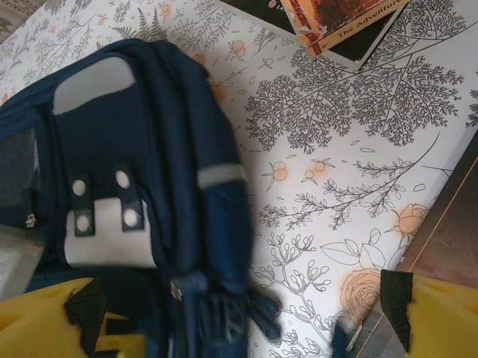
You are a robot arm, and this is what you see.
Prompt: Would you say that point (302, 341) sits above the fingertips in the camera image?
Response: no

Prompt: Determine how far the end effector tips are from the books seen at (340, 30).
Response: 167 millimetres

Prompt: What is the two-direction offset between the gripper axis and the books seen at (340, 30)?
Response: right by 62 millimetres / up by 80 millimetres

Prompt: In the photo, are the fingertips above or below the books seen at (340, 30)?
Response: below

